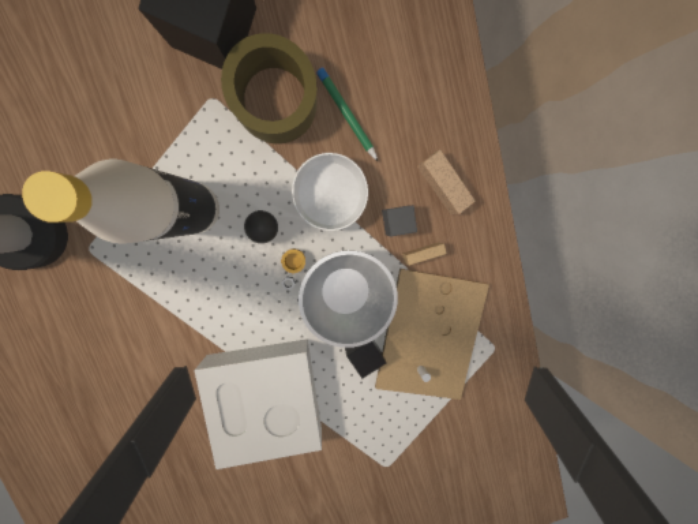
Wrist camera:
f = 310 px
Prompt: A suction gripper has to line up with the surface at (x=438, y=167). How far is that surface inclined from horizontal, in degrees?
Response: 1

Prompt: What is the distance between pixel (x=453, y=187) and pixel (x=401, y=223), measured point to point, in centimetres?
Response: 8.2

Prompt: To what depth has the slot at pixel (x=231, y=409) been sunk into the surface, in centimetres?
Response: 0.4

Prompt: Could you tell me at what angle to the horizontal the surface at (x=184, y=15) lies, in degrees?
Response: 0

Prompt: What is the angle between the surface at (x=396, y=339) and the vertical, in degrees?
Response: 90

